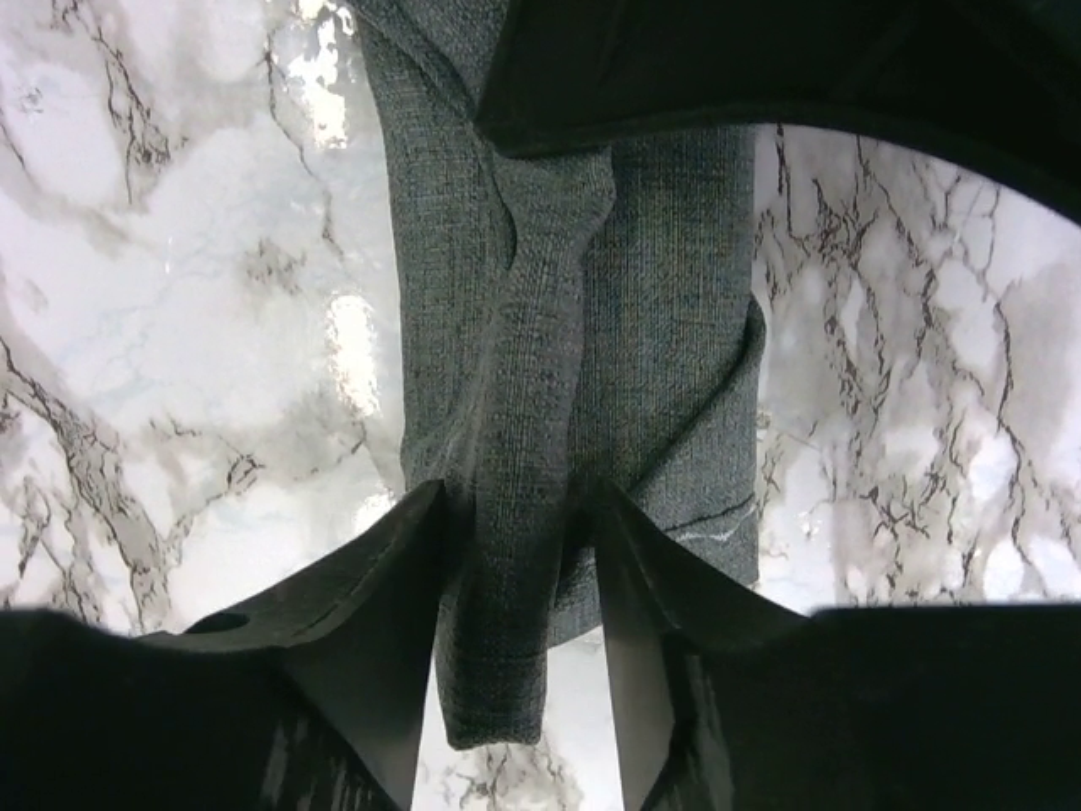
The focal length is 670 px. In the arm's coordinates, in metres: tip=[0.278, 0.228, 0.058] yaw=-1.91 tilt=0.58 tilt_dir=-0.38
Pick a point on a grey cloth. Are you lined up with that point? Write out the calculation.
Grey cloth: pixel (519, 406)
Spot straight below the gripper: (518, 496)
Offset right in the picture ≈ 0.001 m
Offset up in the picture ≈ 0.022 m
Picture right, in the arm's axes = (cos(yaw), sin(yaw)) = (cos(-1.91), sin(-1.91)) = (-0.333, -0.943)
Picture up, in the arm's axes = (-sin(yaw), cos(yaw)) = (0.943, -0.333)
Move = offset right × picture right + offset up × picture up = 0.001 × (-0.333, -0.943) + 0.022 × (0.943, -0.333) = (0.020, -0.008) m
Target = tip + move = (0.278, 0.228) + (0.020, -0.008) = (0.298, 0.220) m
Length of the move = √(0.020² + (-0.008)²) = 0.022 m
Lined up (within 0.02 m)? 0.022 ≥ 0.02, so no
